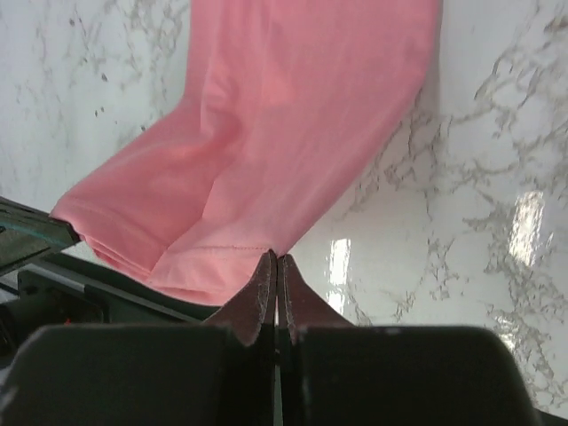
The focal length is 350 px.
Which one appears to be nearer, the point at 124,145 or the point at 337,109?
the point at 337,109

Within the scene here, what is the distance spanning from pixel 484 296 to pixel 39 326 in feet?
1.540

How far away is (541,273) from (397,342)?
0.743 ft

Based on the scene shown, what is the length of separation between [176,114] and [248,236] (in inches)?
6.81

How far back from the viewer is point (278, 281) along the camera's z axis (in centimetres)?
11.2

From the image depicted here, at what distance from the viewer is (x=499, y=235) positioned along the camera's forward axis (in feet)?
0.703

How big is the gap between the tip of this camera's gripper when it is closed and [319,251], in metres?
0.130

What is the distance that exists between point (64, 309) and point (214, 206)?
0.325m

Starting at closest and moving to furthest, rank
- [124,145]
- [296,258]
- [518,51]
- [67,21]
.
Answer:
[518,51] → [296,258] → [124,145] → [67,21]

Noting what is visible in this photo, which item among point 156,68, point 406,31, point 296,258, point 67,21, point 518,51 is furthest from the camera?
point 67,21

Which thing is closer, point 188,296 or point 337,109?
point 188,296

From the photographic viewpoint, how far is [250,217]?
0.755 ft

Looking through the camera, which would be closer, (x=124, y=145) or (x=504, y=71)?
(x=504, y=71)

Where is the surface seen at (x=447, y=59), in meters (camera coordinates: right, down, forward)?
(0.104, -0.097, 0.216)

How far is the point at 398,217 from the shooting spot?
9.54 inches

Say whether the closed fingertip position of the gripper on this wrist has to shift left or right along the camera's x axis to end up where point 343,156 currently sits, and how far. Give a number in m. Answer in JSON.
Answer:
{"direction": "right", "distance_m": 0.041}

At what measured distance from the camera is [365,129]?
0.226 m

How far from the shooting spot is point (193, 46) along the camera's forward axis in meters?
0.304

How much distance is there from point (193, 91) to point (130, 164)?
102 millimetres

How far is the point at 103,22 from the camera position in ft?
1.202

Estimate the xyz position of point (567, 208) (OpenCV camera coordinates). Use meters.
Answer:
(0.163, -0.003, 0.196)

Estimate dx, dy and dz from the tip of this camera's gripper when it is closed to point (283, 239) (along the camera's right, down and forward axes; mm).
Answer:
(2, -9, 5)

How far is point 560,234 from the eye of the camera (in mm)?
199

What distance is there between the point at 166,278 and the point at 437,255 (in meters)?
0.175

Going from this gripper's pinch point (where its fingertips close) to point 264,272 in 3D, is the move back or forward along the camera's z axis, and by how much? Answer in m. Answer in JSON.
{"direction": "back", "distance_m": 0.029}

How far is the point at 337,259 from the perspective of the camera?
0.268 metres

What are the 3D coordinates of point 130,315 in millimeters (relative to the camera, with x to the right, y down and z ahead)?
(-173, 116, 395)
